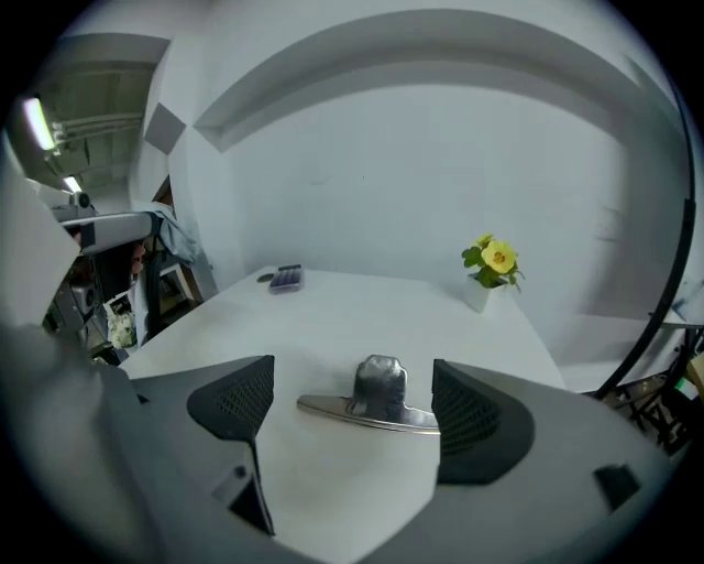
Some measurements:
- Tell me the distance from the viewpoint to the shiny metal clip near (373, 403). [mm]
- 148mm
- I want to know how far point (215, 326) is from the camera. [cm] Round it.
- 29cm
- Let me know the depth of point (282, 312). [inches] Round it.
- 13in
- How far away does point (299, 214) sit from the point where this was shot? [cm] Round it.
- 60cm
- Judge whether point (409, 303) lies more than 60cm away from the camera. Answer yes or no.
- no
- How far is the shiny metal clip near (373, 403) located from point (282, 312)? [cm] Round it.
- 27cm
